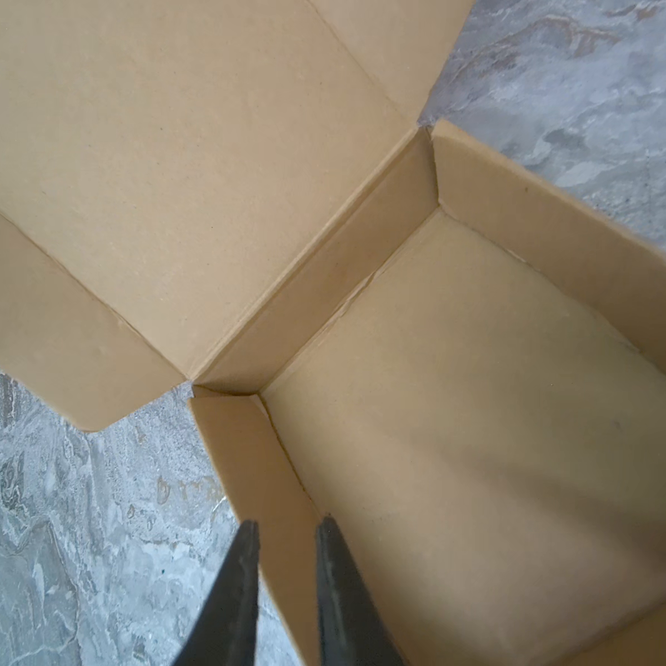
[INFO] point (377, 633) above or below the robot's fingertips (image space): below
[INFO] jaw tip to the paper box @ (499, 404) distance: 0.106 m
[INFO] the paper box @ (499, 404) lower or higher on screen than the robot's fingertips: higher
